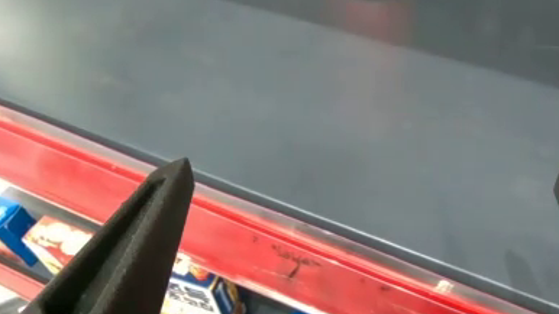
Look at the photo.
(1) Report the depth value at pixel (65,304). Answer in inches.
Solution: 3.3in
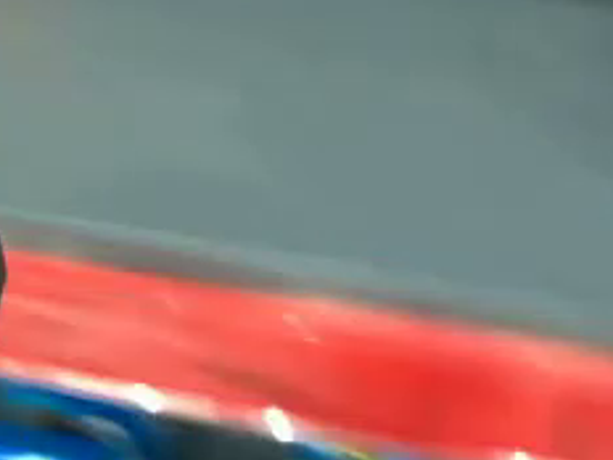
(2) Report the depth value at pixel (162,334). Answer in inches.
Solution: 9.8in
